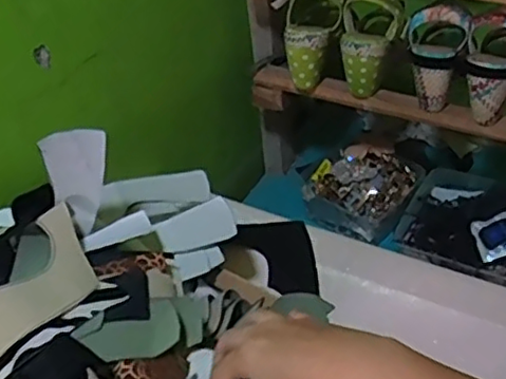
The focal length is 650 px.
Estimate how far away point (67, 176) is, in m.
0.577
